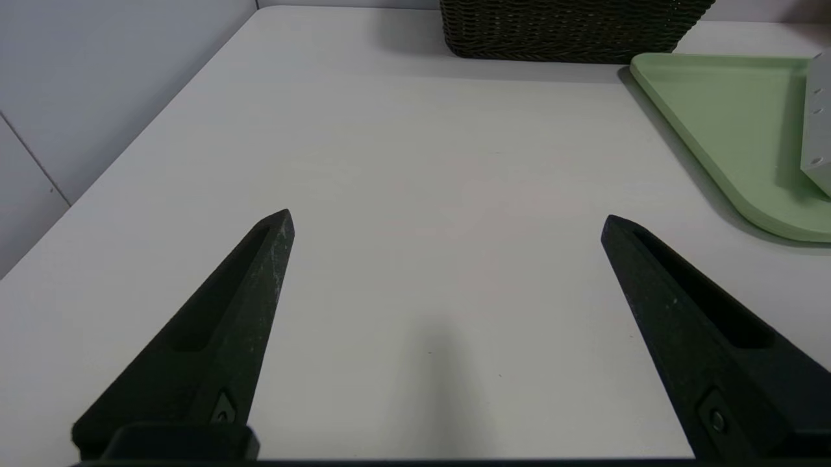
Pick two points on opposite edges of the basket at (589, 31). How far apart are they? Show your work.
True size ≈ 23.8 cm
Edges: (444, 31), (686, 31)
Size in the image = 686 - 444 = 242 px
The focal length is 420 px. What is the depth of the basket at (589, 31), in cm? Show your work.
Distance from the camera = focal length · true size / size in the image = 420 · 23.8 / 242 = 41.3 cm
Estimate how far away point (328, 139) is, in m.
0.324
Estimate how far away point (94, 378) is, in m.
0.183
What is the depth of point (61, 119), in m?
0.268
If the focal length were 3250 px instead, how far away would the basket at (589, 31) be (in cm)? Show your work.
Distance from the camera = focal length · true size / size in the image = 3250 · 23.8 / 242 = 319.6 cm
